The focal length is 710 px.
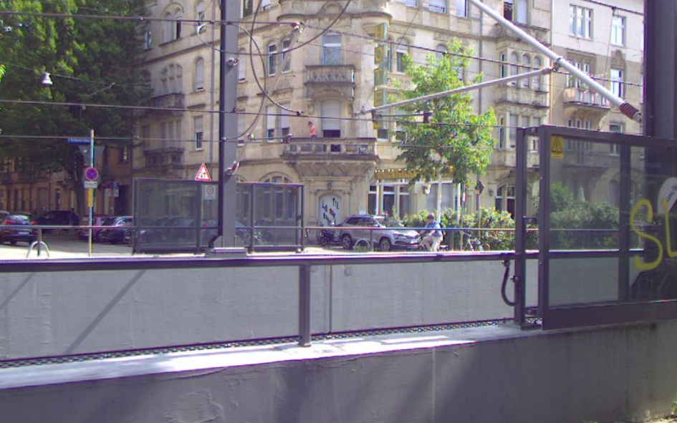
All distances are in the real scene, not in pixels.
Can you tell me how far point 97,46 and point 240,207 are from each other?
32455mm

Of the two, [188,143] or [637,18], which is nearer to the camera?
[637,18]

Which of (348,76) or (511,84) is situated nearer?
(348,76)

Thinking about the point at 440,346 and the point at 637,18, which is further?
the point at 440,346

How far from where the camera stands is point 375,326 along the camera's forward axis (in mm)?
13430

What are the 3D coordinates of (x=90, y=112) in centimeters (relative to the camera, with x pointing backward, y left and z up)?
(-4059, 1450, 559)

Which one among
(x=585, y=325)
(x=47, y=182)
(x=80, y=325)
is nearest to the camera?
(x=585, y=325)

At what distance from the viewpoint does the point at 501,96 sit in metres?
40.2

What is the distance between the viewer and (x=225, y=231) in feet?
38.5

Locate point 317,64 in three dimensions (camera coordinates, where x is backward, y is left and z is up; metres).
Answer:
(-35.47, 1.09, 7.14)

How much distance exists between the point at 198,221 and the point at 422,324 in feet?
16.8

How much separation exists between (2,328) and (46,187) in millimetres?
53316

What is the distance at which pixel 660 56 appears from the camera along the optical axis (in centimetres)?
513

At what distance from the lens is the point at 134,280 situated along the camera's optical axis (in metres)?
10.9

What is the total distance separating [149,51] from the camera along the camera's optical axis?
153ft

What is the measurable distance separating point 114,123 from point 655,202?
1569 inches

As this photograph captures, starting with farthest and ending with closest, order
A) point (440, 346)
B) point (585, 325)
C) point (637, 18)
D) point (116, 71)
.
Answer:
point (116, 71) → point (440, 346) → point (637, 18) → point (585, 325)

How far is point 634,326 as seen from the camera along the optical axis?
15.9 feet

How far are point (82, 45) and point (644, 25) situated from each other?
39445mm

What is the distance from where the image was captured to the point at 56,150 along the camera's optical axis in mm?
40806

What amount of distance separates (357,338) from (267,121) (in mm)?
26365

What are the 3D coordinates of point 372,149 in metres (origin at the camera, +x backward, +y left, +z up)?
(-36.64, -1.74, 3.10)

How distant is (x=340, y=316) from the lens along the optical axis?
13015 mm
